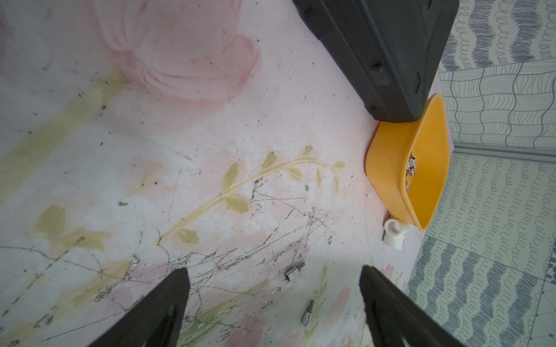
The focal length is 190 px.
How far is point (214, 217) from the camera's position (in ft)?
0.579

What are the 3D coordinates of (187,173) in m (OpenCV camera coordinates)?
(-0.069, 0.004, 0.155)

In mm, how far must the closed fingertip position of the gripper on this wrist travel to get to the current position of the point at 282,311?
213

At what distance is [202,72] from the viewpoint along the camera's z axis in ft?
0.487

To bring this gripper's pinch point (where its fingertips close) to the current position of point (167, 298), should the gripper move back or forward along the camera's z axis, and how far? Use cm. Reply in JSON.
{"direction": "back", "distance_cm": 1.7}

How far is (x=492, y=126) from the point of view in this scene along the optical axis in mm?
596

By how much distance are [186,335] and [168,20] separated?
0.243 meters

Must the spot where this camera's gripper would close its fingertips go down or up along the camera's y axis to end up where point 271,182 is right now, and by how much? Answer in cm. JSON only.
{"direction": "up", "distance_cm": 3.7}

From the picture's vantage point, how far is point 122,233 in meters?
0.136

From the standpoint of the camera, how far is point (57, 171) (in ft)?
0.365

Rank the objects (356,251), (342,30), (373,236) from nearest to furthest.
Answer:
(342,30)
(356,251)
(373,236)

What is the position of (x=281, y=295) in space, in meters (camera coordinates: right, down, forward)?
(0.010, 0.156, 0.257)

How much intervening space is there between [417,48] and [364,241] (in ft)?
1.015

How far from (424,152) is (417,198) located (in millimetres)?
97

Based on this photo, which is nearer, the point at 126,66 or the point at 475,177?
the point at 126,66

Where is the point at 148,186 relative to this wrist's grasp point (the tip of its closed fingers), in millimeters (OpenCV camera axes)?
(-91, -39, 45)

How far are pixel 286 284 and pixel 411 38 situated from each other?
307mm

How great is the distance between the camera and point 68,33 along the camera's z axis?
4.11 inches

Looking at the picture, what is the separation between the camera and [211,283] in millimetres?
188

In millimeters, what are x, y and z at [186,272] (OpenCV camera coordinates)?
(-44, 48, 96)

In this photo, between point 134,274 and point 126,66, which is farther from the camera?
point 134,274

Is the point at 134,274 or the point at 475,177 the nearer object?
the point at 134,274

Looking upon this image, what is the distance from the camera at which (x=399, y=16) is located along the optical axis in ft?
0.607

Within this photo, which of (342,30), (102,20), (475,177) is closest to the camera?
(102,20)

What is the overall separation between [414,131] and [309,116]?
0.160m

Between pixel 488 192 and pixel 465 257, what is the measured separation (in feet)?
0.733

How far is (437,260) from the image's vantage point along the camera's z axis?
2.264 ft
